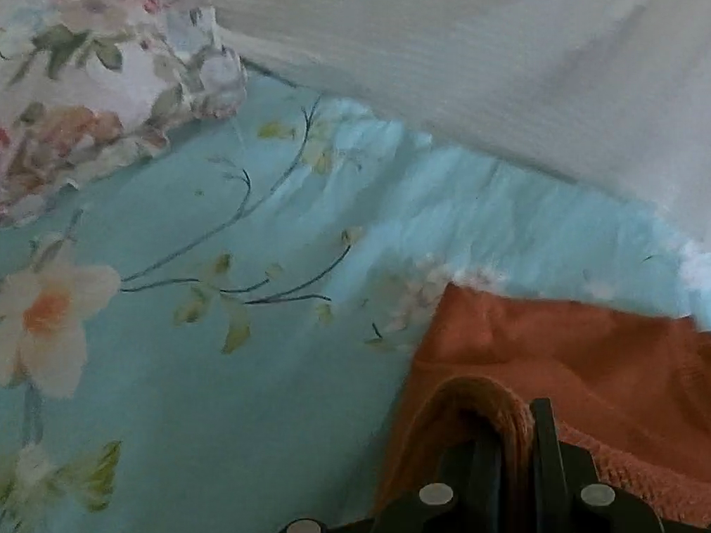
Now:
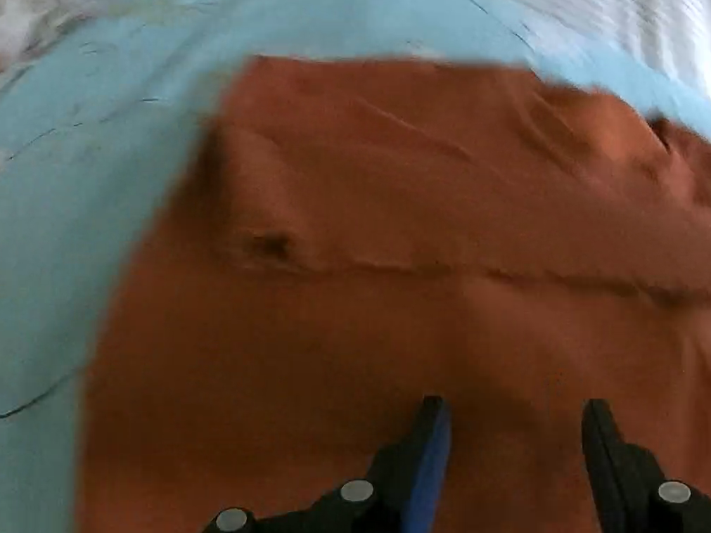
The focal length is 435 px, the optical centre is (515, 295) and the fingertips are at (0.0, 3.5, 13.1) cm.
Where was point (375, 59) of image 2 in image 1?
[548, 297]
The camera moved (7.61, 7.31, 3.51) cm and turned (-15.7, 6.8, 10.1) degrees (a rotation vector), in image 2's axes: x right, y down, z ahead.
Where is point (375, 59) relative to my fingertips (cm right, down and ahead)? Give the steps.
Match in image 1: (548, 297)
Lens distortion: too large to triangulate
Depth ~ 22.6 cm
Right of the camera ~ -8.5 cm
Down from the camera ~ -14.4 cm
From the fingertips = (right, down, depth) - fingertips = (-8.5, -14.4, 22.6) - (0.0, 3.5, 13.1) = (-8.5, -17.9, 9.5) cm
Between the fingers? no
